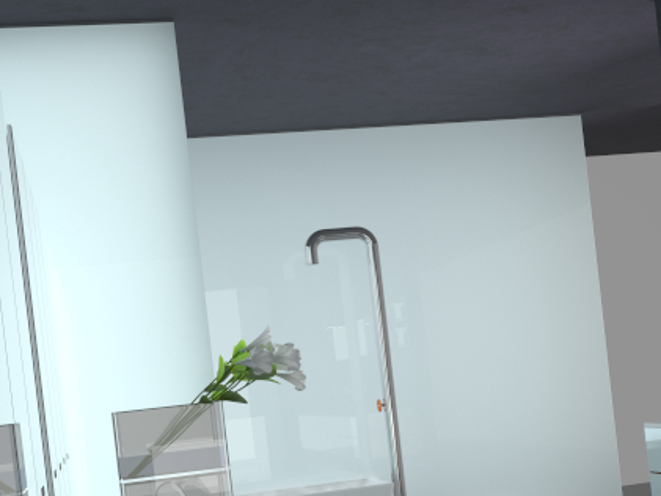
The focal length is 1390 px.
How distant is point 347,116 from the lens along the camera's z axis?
40.2 ft

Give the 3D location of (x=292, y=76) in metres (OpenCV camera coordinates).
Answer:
(-0.26, -1.25, 10.49)

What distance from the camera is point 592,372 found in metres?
12.9

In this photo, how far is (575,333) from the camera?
12.9 metres

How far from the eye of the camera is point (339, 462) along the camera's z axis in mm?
12385

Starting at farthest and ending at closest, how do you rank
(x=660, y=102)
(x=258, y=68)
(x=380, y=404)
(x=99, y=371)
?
(x=660, y=102), (x=380, y=404), (x=258, y=68), (x=99, y=371)

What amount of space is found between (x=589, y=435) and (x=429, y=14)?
522cm

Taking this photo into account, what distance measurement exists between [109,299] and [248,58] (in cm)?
225

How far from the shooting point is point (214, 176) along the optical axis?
12.5 m

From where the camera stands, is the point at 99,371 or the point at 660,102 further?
the point at 660,102

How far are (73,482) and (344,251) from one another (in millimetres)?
4808

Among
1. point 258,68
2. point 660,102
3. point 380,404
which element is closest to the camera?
point 258,68

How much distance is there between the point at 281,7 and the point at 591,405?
18.9 feet

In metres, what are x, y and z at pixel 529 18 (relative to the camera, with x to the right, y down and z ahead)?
(1.33, -1.53, 9.35)

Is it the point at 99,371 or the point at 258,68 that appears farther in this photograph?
the point at 258,68

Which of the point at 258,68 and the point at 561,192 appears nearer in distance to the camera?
the point at 258,68

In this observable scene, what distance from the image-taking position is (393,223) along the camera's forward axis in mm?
12704

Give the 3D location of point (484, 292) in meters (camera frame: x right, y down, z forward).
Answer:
(1.41, 0.41, 12.77)

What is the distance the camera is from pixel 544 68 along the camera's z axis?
10972 mm

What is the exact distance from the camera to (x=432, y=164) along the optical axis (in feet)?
42.1

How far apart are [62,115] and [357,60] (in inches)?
97.2

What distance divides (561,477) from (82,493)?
18.7 feet

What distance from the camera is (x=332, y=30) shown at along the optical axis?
9262 millimetres
